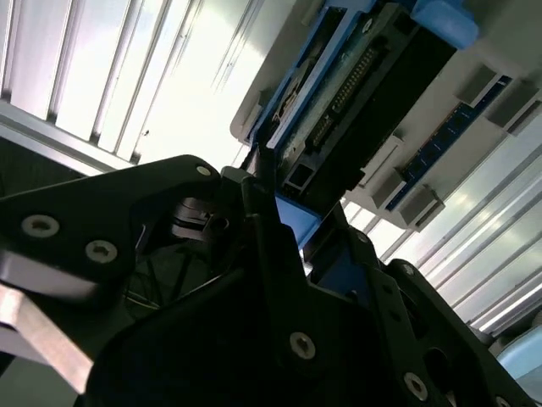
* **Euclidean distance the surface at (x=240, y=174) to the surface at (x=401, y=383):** 8.3 cm
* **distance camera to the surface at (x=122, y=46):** 27.2 cm
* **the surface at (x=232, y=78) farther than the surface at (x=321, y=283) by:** 16.1 cm
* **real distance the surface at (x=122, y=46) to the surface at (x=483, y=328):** 51.2 cm
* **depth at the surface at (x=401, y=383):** 6.6 cm
